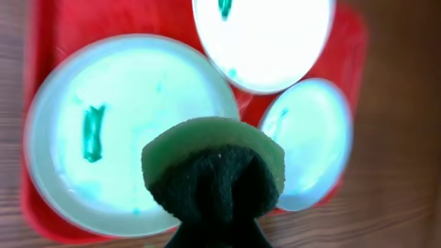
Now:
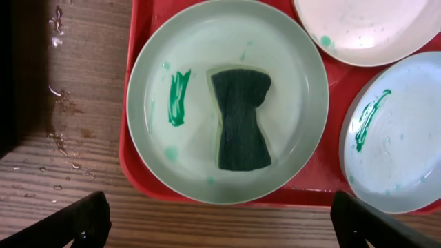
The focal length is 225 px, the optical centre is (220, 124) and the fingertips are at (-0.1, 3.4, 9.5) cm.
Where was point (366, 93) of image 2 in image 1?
[268, 115]
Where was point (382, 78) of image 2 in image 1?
[278, 102]
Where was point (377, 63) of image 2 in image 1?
[274, 88]
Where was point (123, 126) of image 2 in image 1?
[27, 172]
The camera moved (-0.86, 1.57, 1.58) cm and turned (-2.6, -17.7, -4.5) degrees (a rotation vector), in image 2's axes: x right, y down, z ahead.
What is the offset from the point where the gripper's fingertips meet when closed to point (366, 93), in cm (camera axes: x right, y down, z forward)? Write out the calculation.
Same point in image 1: (268, 115)
Lens distortion: small
Corrected for the turn = (268, 115) rotated by (2.6, 17.7, 4.5) degrees = (350, 110)
Disparity in y = 110 − 93 = 17 px
Pixels from centre = 110 − 124 = -14 px
Depth = (focal length × move down − pixels from centre × move ahead) / disparity = (225 × 1.57 − (-14) × 1.58) / 17 = (353.25 − (-22.12)) / 17 = 375.37 / 17 = 22.1 cm
Right of the camera ≈ 14.5 cm
Down from the camera ≈ -3.1 cm
From the fingertips = (right, down, depth) − fingertips = (14.5, -3.1, 22.1) − (-0.1, 3.4, 9.5) = (14.6, -6.5, 12.6) cm
Would the fingertips close on that exact spot? no
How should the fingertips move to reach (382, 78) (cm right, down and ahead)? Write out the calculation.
Same point in image 1: (278, 102)
Lens distortion: small
Corrected for the turn = (278, 102) rotated by (2.6, 17.7, 4.5) degrees = (364, 96)
Disparity in x = 364 − 382 = -18 px
Pixels from centre = 364 − 220 = 144 px
Depth = (focal length × move right − pixels from centre × move ahead) / disparity = (225 × (-0.86) − 144 × 1.58) / (-18) = (-193.5 − 227.52) / (-18) = -421.02 / (-18) = 23.4 cm
Right of the camera ≈ 17.0 cm
Down from the camera ≈ -4.9 cm
From the fingertips = (right, down, depth) − fingertips = (17.0, -4.9, 23.4) − (-0.1, 3.4, 9.5) = (17.1, -8.3, 13.9) cm
Would the fingertips close on that exact spot? no
